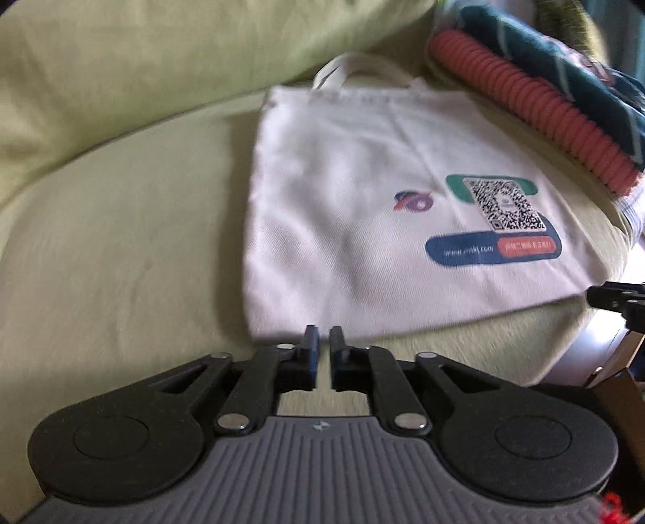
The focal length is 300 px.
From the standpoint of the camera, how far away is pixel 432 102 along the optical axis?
1.279 ft

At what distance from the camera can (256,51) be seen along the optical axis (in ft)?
1.382

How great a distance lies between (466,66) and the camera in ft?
1.517

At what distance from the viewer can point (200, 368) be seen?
8.6 cm

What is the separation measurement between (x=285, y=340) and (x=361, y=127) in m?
0.273

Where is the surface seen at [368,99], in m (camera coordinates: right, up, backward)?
(0.065, 0.239, -0.389)

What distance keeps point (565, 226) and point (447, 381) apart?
0.946 ft

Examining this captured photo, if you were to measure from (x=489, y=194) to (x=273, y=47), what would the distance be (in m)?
0.434

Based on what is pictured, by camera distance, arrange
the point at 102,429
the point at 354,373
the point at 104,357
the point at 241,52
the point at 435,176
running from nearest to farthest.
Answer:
the point at 102,429, the point at 354,373, the point at 104,357, the point at 435,176, the point at 241,52

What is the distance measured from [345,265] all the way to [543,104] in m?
0.476

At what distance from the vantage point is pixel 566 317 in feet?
0.636

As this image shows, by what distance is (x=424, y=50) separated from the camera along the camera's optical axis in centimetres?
52.4

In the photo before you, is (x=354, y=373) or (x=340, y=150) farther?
(x=340, y=150)

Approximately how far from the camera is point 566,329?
188mm

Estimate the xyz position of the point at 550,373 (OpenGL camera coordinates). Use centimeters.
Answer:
(17.6, -8.5, -17.3)

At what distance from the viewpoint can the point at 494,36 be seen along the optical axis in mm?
395

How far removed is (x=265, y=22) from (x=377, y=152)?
34.8 centimetres

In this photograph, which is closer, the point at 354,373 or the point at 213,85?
the point at 354,373

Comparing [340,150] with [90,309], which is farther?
[340,150]

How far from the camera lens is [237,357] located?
0.556 ft

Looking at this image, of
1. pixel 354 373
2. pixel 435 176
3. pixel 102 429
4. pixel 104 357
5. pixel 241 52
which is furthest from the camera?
pixel 241 52

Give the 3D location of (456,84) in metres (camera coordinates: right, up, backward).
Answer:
(0.282, 0.380, -0.510)

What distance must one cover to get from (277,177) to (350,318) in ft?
0.486
